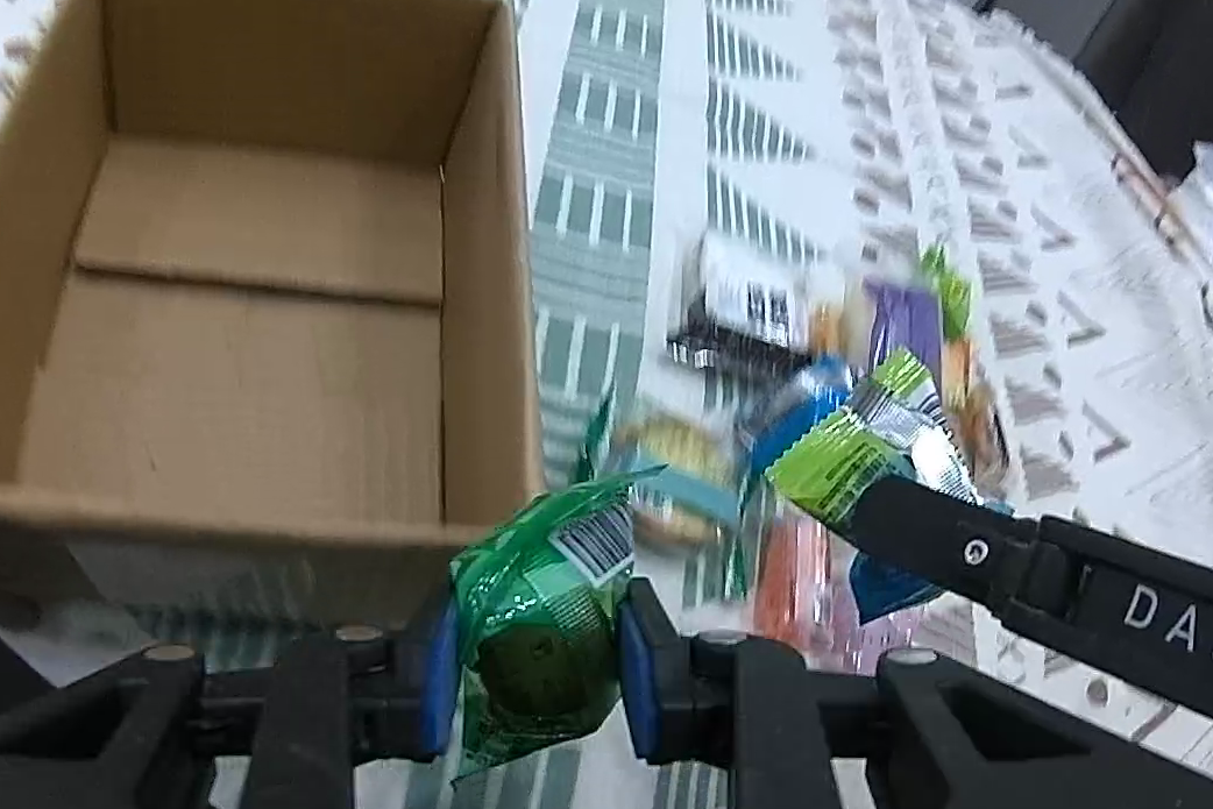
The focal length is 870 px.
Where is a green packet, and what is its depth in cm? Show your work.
Pixel: (540, 589)
Endpoints: (519, 756), (551, 494)
Size in the image = √((551 - 519)² + (756 - 494)²) = 264 px
Physical size ≈ 4.5 cm
Depth = focal length · physical size / size in the image = 870 · 4.5 / 264 = 14.8 cm
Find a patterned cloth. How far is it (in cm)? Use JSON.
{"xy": [813, 90], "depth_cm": 51.0}
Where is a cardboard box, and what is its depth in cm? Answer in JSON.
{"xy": [224, 347], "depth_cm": 28.7}
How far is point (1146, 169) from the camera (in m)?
0.591
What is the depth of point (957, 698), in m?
0.083
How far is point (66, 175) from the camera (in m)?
0.264
